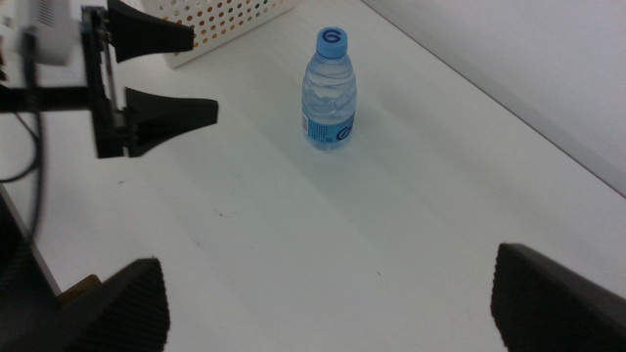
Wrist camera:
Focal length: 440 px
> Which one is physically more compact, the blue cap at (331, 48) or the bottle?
the blue cap
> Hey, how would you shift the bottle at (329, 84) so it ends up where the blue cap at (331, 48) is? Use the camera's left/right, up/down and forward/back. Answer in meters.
right by 0.000 meters, then up by 0.029 meters, then back by 0.036 meters
